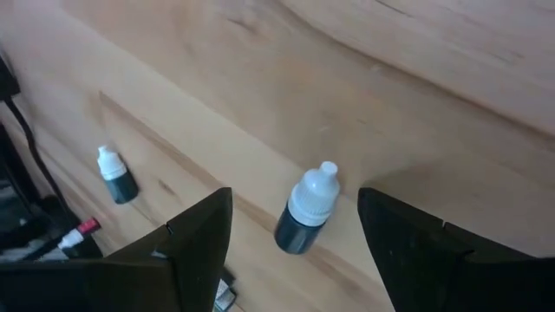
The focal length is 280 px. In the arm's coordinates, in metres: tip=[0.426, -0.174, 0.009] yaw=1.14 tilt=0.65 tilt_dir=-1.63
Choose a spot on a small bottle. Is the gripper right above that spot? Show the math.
Small bottle: pixel (315, 193)
Spot straight below the gripper: (303, 203)
Gap right in the picture ≈ 0.004 m
Gap up in the picture ≈ 0.006 m
Picture right, in the arm's axes = (cos(yaw), sin(yaw)) = (cos(1.14), sin(1.14)) = (0.418, 0.909)
Picture up, in the arm's axes = (-sin(yaw), cos(yaw)) = (-0.909, 0.418)
Move = gap right × picture right + gap up × picture up = 0.004 × (0.418, 0.909) + 0.006 × (-0.909, 0.418) = (-0.004, 0.006) m
New position = tip + move = (0.426, -0.174) + (-0.004, 0.006) = (0.422, -0.168) m
Length of the move = √((-0.004)² + 0.006²) = 0.007 m
Lined up (within 0.02 m)? 0.007 < 0.02, so yes
